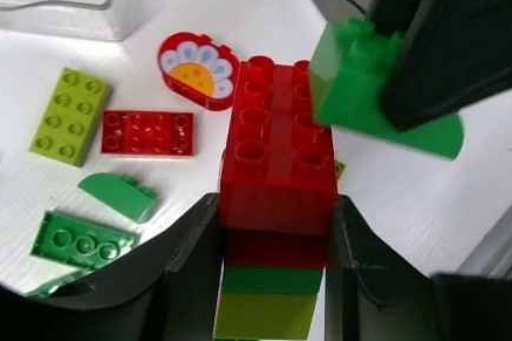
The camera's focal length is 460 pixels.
To fit around the yellow-green brick at (67, 128), the fingers should spread 0.034 m.
The longest visible dimension of the yellow-green brick at (67, 128) is 0.063 m.
In camera coordinates, the yellow-green brick at (67, 128) has a depth of 0.312 m.
